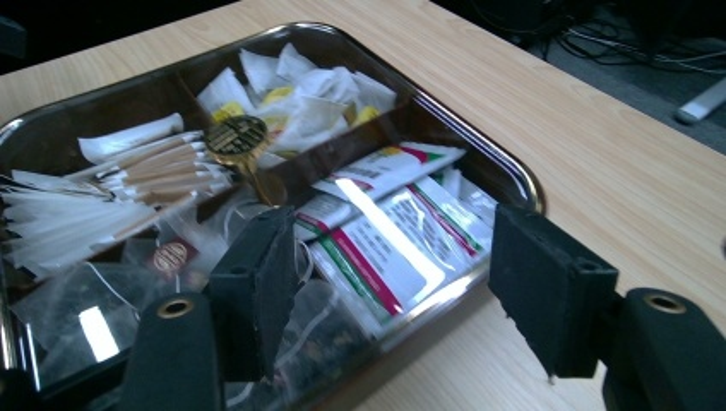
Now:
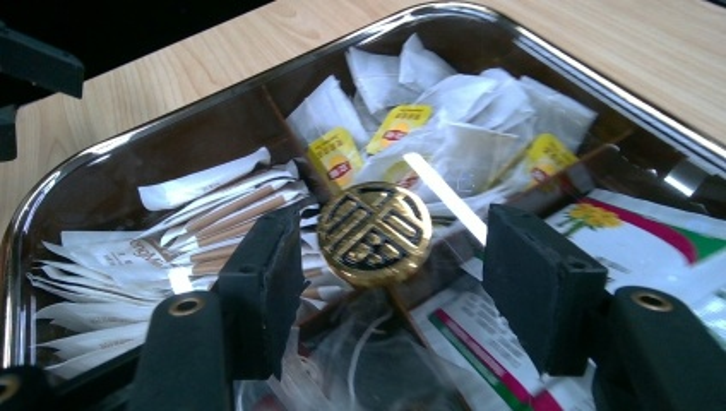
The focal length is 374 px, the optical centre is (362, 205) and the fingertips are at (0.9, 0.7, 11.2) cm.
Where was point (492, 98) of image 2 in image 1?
[333, 82]
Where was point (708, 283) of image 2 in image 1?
[425, 170]
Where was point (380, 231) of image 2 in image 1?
[241, 138]
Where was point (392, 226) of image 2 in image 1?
[249, 135]
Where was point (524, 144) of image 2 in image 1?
[353, 111]
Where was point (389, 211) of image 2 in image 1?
[248, 128]
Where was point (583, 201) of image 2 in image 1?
[389, 145]
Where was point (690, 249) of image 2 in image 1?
[425, 159]
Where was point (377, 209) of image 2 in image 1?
[242, 128]
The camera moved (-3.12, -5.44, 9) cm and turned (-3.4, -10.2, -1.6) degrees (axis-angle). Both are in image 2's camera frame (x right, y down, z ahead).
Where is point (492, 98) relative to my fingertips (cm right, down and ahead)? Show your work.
Match in image 1: (333, 82)
Lens distortion: small
With the camera's turn undone = (333, 82) rotated by (3.4, 10.2, 1.6) degrees = (404, 57)
Disparity in x = 404 - 492 = -88 px
Pixels from centre = 404 - 362 = 42 px
Depth = (focal length * move right - pixels from centre * move ahead) / disparity = (374 * (-3.12) - 42 * 9) / (-88) = (-1166.88 - 378) / (-88) = -1544.88 / (-88) = 17.6 cm
Right of the camera = (x - centre x) * depth / focal length = (492 - 362) * 17.6 / 374 = 6.1 cm
Down from the camera = (y - centre y) * depth / focal length = (98 - 205) * 17.6 / 374 = -5.0 cm
From the fingertips = (right, down, depth) - fingertips = (6.1, -5.0, 17.6) - (0.9, 0.7, 11.2) = (5.2, -5.7, 6.4) cm
If I closed now, would that point be between the fingertips? no
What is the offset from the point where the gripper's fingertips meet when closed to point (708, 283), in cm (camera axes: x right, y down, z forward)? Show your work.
Match in image 1: (425, 170)
Lens distortion: small
With the camera's turn undone = (425, 170) rotated by (3.4, 10.2, 1.6) degrees = (498, 148)
Disparity in x = 498 - 708 = -210 px
Pixels from centre = 498 - 362 = 136 px
Depth = (focal length * move right - pixels from centre * move ahead) / disparity = (374 * (-3.12) - 136 * 9) / (-210) = (-1166.88 - 1224) / (-210) = -2390.88 / (-210) = 11.4 cm
Right of the camera = (x - centre x) * depth / focal length = (708 - 362) * 11.4 / 374 = 10.5 cm
Down from the camera = (y - centre y) * depth / focal length = (283 - 205) * 11.4 / 374 = 2.4 cm
From the fingertips = (right, down, depth) - fingertips = (10.5, 2.4, 11.4) - (0.9, 0.7, 11.2) = (9.6, 1.7, 0.2) cm
If I closed now, would that point be between the fingertips? no
